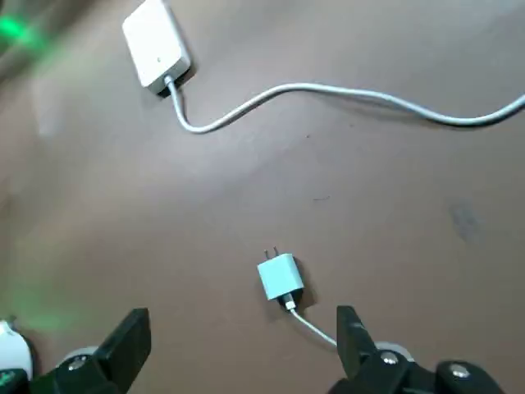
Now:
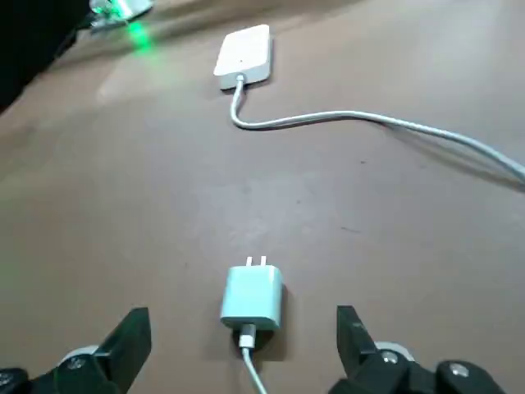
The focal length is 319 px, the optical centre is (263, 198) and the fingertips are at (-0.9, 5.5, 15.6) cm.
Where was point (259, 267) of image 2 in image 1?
[277, 258]
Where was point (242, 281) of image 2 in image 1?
[270, 271]
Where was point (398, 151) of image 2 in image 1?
[331, 115]
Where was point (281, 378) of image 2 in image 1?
[319, 315]
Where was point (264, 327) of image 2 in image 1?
[296, 291]
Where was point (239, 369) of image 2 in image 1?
[293, 320]
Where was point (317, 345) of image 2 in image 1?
[333, 285]
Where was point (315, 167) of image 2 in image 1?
[275, 153]
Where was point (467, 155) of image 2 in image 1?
[385, 105]
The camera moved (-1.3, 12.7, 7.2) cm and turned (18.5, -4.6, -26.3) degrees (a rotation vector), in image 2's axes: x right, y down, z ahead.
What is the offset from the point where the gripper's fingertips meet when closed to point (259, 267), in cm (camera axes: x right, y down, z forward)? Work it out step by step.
Same point in image 1: (277, 258)
Lens distortion: small
Without the rotation = (277, 258) rotated by (-18.5, 4.6, 26.3) degrees = (248, 379)
Parallax in y = 379 − 267 = 112 px
Pixels from centre = 379 − 198 = 181 px
Depth = (focal length × move down − pixels from centre × move ahead) ÷ parallax = (319 × 12.7 − 181 × 7.2) ÷ 112 = (4051.3 − 1303.2) ÷ 112 = 2748.1 ÷ 112 = 24.5 cm
Right of the camera = (x − centre x) × depth ÷ focal length = (259 − 263) × 24.5 ÷ 319 = -0.3 cm
Down from the camera = (y − centre y) × depth ÷ focal length = (267 − 198) × 24.5 ÷ 319 = 5.3 cm
Offset = (right, down, depth) − fingertips = (-0.3, 5.3, 24.5) − (-0.9, 5.5, 15.6) = (0.6, -0.2, 8.9) cm
If I closed now, would that point be between the fingertips? no
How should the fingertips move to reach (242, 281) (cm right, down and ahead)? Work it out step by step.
Same point in image 1: (270, 271)
Lens distortion: small
Without the rotation = (270, 271) rotated by (-18.5, 4.6, 26.3) degrees = (234, 390)
Parallax in y = 390 − 281 = 109 px
Pixels from centre = 390 − 198 = 192 px
Depth = (focal length × move down − pixels from centre × move ahead) ÷ parallax = (319 × 12.7 − 192 × 7.2) ÷ 109 = (4051.3 − 1382.4) ÷ 109 = 2668.9 ÷ 109 = 24.5 cm
Right of the camera = (x − centre x) × depth ÷ focal length = (242 − 263) × 24.5 ÷ 319 = -1.6 cm
Down from the camera = (y − centre y) × depth ÷ focal length = (281 − 198) × 24.5 ÷ 319 = 6.4 cm
Offset = (right, down, depth) − fingertips = (-1.6, 6.4, 24.5) − (-0.9, 5.5, 15.6) = (-0.7, 0.9, 8.9) cm
If I closed now, would that point be between the fingertips? no
